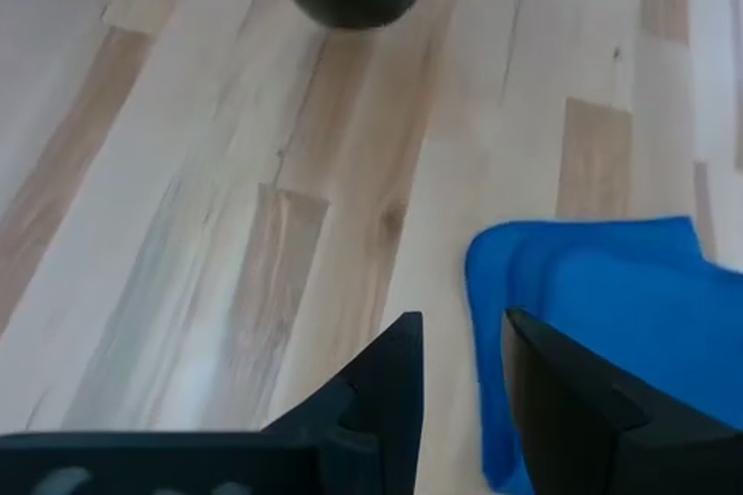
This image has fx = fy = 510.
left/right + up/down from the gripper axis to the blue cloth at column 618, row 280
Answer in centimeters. right 10.4 cm; down 5.9 cm
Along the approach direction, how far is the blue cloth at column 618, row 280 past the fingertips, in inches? about 6.4 in
